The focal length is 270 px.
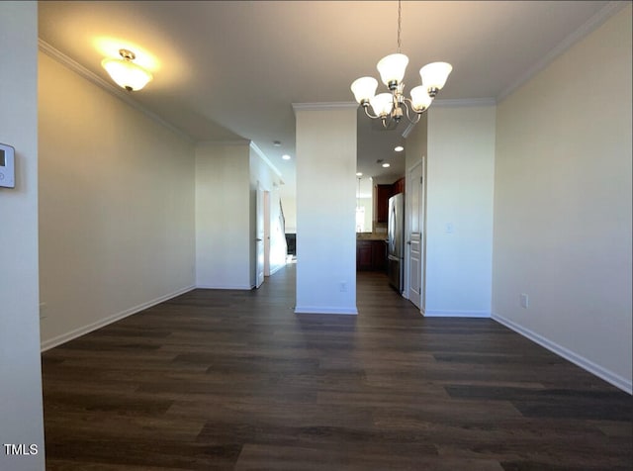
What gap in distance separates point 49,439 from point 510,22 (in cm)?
409

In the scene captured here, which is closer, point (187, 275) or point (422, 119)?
point (422, 119)

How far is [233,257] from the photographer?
5.08 metres

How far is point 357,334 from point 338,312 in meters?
0.75

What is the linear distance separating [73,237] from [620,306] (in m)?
4.75

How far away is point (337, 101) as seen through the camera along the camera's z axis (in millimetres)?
3430

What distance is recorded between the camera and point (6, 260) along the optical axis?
0.84m

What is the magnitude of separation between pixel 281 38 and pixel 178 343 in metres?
2.97

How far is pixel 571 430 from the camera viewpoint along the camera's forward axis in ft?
4.96

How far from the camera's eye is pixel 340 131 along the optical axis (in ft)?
11.7

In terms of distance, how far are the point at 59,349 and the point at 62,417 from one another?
48.5 inches

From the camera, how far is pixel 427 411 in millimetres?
1670

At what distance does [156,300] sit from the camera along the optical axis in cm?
402

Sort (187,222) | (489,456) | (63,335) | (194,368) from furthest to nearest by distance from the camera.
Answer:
1. (187,222)
2. (63,335)
3. (194,368)
4. (489,456)

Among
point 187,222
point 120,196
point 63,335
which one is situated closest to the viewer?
point 63,335

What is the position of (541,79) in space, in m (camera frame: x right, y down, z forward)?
(2.22, -1.53, 2.65)

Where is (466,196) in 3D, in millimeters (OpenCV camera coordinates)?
(1911, -498, 3438)

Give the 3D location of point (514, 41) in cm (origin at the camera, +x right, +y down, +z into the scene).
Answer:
(171, -168, 233)

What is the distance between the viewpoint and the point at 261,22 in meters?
2.14

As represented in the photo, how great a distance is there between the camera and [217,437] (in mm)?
1456

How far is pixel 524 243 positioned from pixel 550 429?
1891mm

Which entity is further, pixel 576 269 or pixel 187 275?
pixel 187 275
